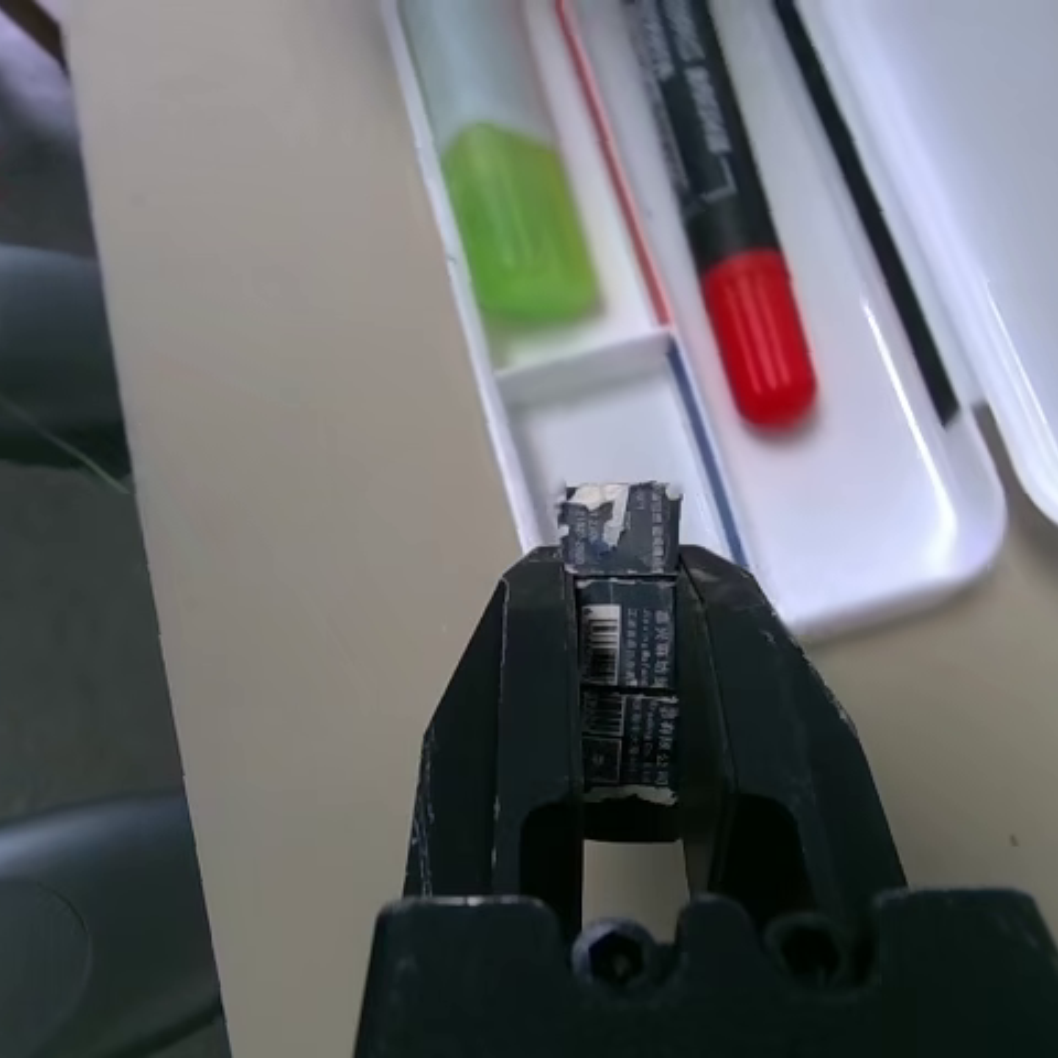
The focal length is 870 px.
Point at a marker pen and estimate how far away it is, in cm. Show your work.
Location: (752, 309)
Edges: (684, 219), (763, 197)
Size in pixels = √((763 - 684)² + (219 - 197)²) = 82 px
Real size ≈ 1.6 cm
Distance = focal length × real size / size in pixels = 870 × 1.6 / 82 = 17.0 cm
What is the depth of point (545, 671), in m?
0.090
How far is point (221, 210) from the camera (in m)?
0.194
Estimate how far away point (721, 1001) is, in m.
0.056
